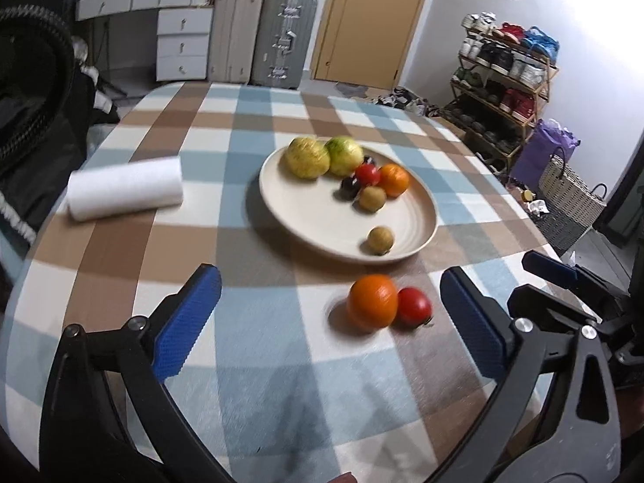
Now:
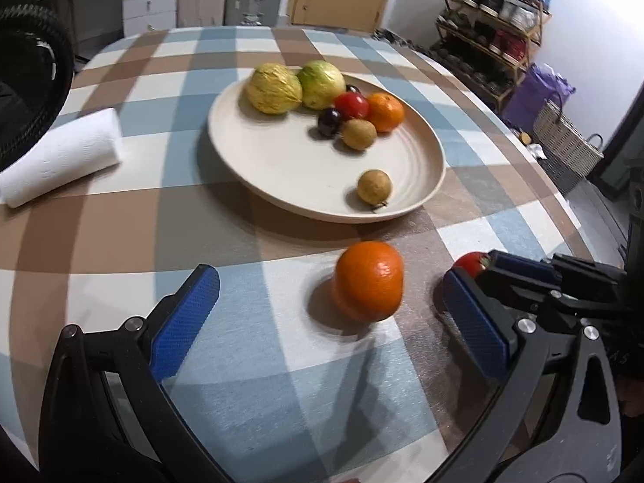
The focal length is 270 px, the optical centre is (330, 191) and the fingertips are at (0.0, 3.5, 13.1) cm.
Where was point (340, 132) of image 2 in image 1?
[357, 196]
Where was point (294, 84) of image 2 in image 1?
[323, 156]
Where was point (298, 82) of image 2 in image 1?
[327, 154]
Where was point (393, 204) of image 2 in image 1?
[395, 251]
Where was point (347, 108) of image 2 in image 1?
[364, 178]
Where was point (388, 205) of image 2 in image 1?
[391, 252]
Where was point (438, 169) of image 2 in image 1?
[432, 226]
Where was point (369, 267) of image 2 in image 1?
[373, 290]
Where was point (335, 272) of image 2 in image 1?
[349, 295]
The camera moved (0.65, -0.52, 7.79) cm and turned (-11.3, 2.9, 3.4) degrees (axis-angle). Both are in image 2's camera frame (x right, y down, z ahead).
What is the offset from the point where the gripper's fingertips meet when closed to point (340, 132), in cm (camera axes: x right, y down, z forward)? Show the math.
Match in image 1: (357, 196)
Lens distortion: small
Corrected for the turn = (357, 196) rotated by (11.3, -2.9, -3.4) degrees = (342, 141)
Disparity in y = 141 - 132 = 9 px, too small to triangulate
Depth by eye ≈ 27.8 cm
Right of the camera = (x - centre x) × depth / focal length = (340 - 330) × 27.8 / 270 = 1.0 cm
Down from the camera = (y - centre y) × depth / focal length = (132 - 191) × 27.8 / 270 = -6.1 cm
From the fingertips = (right, down, depth) - fingertips = (1.0, -6.1, 27.8) - (0.0, 3.5, 13.1) = (1.0, -9.6, 14.7) cm
If I closed now, would that point be between the fingertips? no
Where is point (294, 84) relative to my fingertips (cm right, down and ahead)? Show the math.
Match in image 1: (323, 156)
Lens distortion: too large to triangulate
Depth by eye ≈ 25.4 cm
Right of the camera ≈ -3.7 cm
Down from the camera ≈ -10.7 cm
From the fingertips = (right, down, depth) - fingertips = (-3.7, -10.7, 25.4) - (0.0, 3.5, 13.1) = (-3.7, -14.2, 12.3) cm
If I closed now, would that point be between the fingertips? no
